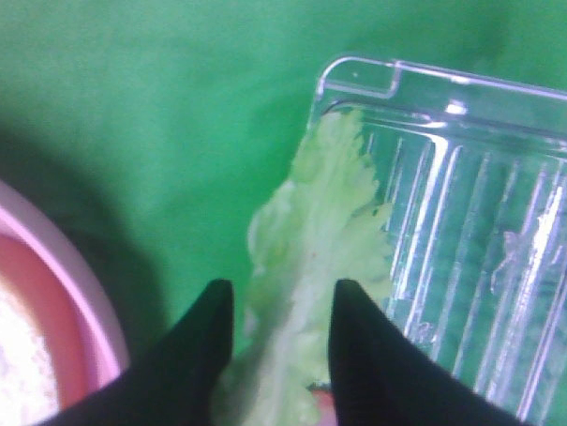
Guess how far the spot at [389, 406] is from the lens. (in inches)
2.7 inches
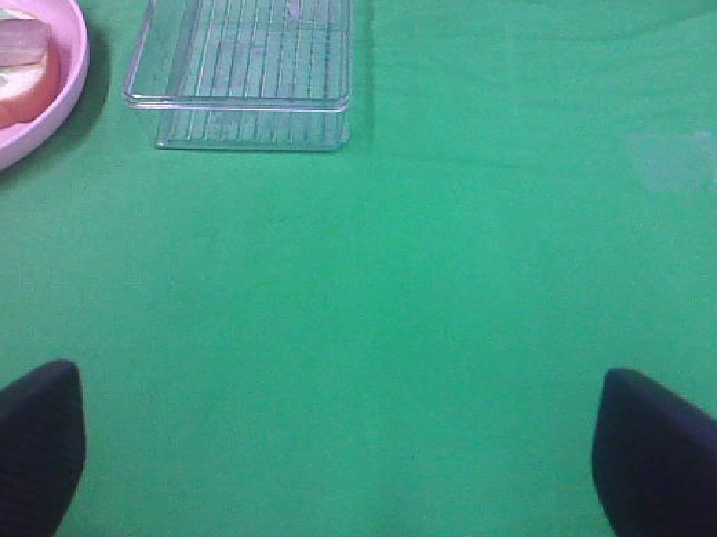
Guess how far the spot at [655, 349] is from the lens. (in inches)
14.2 inches
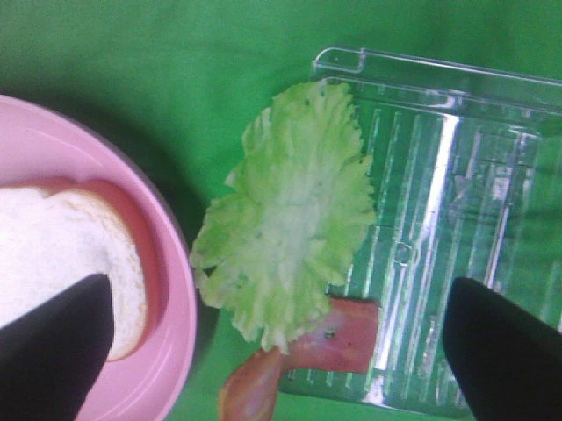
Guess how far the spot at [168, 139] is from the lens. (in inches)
9.2 inches
